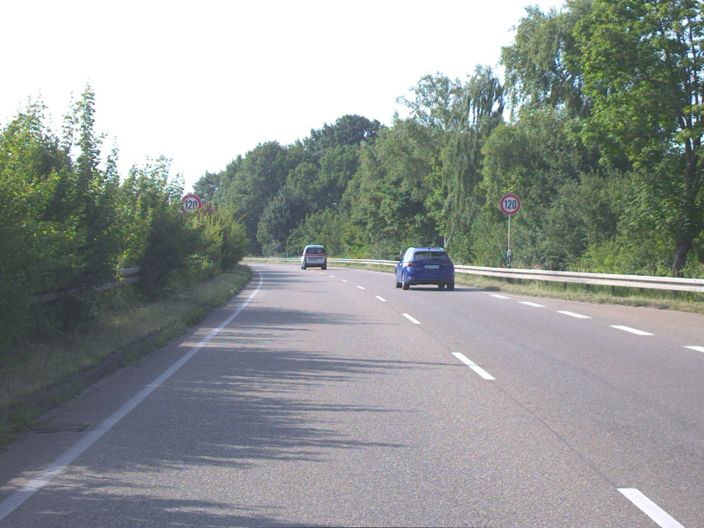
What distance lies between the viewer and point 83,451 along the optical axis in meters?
11.1

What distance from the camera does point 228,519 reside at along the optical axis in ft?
27.5

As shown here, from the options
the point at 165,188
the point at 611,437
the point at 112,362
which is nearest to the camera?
the point at 611,437

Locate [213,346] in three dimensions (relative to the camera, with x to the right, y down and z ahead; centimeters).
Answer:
(-205, 121, 2237)

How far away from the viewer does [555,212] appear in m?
59.0

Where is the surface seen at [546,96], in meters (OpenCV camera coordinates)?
(8.14, -6.96, 62.94)

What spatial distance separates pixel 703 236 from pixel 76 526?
33407 mm

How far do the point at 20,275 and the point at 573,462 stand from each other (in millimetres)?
6423

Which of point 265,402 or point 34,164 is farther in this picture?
point 34,164

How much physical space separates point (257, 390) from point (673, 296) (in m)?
24.3

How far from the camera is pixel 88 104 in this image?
2155 cm

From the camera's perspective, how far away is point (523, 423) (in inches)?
511

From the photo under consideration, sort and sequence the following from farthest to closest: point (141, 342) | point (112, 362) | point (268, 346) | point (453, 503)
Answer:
point (268, 346) → point (141, 342) → point (112, 362) → point (453, 503)

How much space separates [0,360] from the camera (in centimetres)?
1461

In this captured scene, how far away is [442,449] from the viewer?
11388 mm

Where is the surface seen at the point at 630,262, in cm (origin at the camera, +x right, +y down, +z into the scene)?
(816, -6, 4420)

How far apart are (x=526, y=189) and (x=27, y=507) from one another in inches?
2073

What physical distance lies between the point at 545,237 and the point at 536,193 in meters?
2.15

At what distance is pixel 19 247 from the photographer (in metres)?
14.1

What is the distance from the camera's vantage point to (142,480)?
32.4 feet

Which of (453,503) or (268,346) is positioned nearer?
(453,503)

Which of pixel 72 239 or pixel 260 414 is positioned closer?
pixel 260 414

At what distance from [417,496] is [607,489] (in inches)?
49.8
